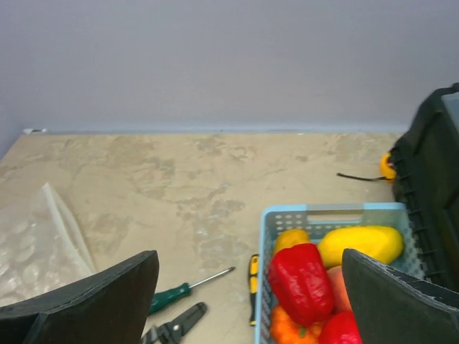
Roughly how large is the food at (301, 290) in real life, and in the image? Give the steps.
Real span ≈ 8.6 cm
Endpoints: (287, 248), (313, 322)
Span in the image = √((313 − 287)² + (322 − 248)²) = 78 px
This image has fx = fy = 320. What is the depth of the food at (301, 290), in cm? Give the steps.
Distance from the camera = focal length × real span / span in the image = 320 × 8.6 / 78 = 35.3 cm
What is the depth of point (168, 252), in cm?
53.2
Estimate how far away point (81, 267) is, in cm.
53.4
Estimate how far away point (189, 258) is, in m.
0.52
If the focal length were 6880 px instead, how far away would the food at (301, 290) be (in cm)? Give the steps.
Distance from the camera = focal length × real span / span in the image = 6880 × 8.6 / 78 = 758.6 cm
